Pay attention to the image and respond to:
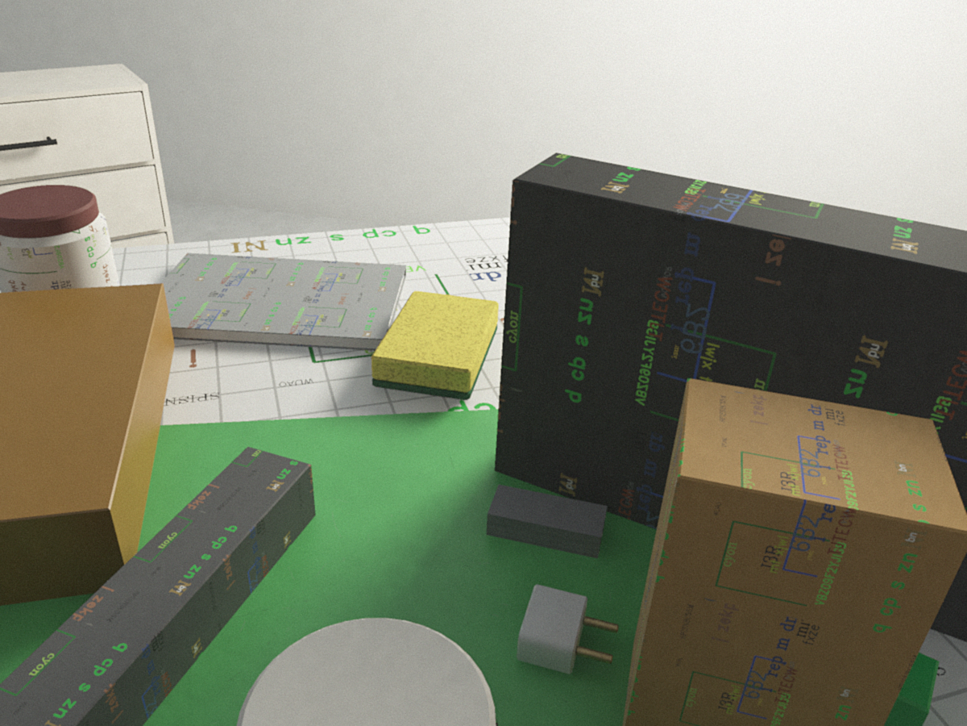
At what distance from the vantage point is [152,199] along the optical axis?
1759 mm

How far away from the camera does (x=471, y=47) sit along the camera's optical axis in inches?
107.47

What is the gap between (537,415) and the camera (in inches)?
18.77

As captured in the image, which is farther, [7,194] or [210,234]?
[210,234]

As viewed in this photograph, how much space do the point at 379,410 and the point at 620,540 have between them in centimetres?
19.5

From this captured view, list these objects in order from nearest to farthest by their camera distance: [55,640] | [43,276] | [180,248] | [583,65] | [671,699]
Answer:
[671,699], [55,640], [43,276], [180,248], [583,65]

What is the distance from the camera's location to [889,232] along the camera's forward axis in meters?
0.371

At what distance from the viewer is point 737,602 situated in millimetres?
290

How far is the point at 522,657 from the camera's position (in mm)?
387

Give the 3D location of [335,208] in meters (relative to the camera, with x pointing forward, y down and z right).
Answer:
(3.132, -0.596, -0.571)

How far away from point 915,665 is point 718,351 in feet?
0.541

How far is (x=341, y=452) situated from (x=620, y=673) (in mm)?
226

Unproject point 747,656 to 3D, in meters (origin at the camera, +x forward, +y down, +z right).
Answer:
(0.301, 0.109, 0.098)

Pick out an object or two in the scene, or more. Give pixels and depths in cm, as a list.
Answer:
- sponge (436, 345): 59.6 cm
- book (283, 301): 67.8 cm

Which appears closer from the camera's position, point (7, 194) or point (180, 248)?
point (7, 194)

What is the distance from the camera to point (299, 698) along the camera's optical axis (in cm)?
24.9

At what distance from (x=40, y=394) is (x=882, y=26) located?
2.677 m

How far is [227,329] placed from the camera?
634 millimetres
